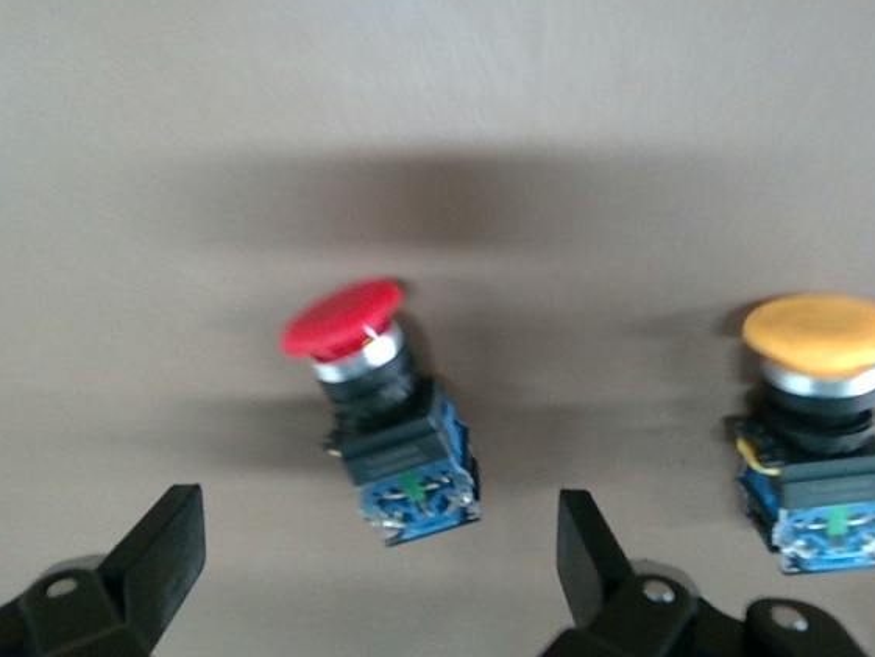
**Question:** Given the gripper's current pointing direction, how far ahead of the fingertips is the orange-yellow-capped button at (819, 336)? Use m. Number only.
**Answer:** 0.007

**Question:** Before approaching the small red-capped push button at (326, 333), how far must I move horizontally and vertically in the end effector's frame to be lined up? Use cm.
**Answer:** left by 1.7; up by 4.5

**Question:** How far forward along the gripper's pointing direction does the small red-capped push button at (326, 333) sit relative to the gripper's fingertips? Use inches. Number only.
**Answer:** 0.5

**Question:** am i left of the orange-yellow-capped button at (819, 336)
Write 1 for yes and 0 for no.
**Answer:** 1

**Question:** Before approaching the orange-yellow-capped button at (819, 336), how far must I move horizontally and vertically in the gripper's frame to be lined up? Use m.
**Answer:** right by 0.120; up by 0.045

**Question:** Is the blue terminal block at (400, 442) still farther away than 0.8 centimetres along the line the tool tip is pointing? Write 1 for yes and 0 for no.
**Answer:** 1

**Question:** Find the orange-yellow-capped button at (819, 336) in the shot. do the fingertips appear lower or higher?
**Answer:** lower

